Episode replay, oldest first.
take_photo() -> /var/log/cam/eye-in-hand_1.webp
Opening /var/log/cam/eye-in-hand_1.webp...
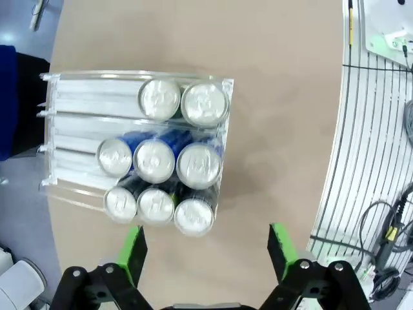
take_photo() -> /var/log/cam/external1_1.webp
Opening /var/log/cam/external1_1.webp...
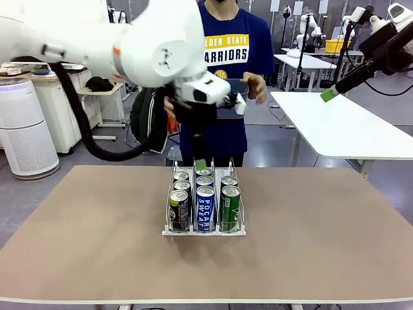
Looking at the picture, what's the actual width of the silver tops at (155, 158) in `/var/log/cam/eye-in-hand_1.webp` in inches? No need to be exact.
About 2 inches
